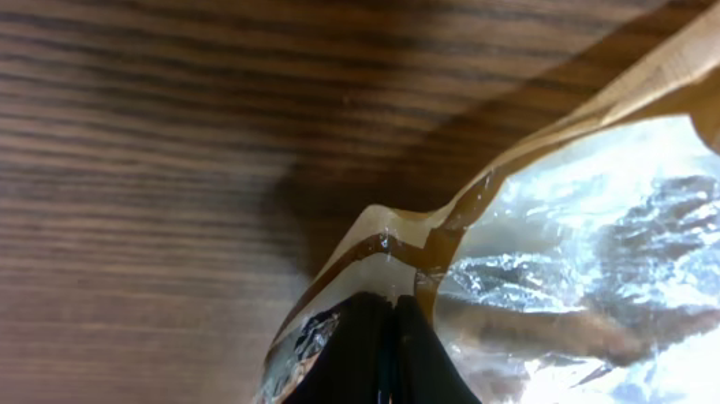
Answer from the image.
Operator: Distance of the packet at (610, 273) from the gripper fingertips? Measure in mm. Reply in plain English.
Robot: About 55 millimeters.
